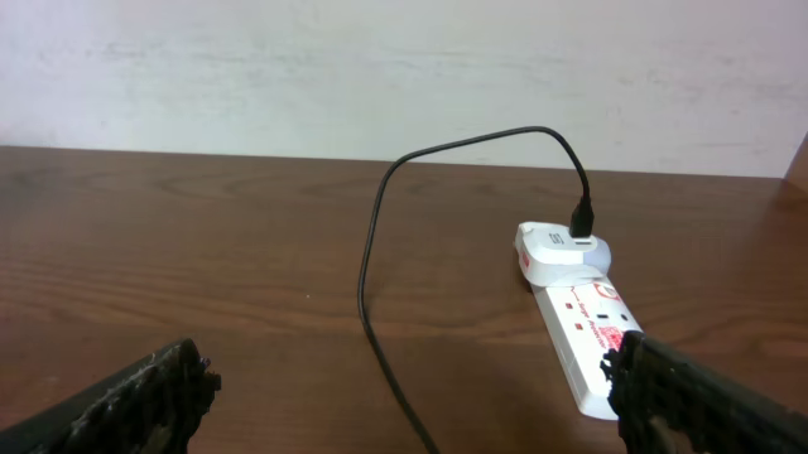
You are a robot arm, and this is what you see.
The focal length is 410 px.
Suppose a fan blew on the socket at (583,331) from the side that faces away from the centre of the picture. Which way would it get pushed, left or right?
Left.
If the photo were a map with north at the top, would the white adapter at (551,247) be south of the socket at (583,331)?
No.
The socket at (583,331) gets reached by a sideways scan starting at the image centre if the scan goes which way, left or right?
Right.
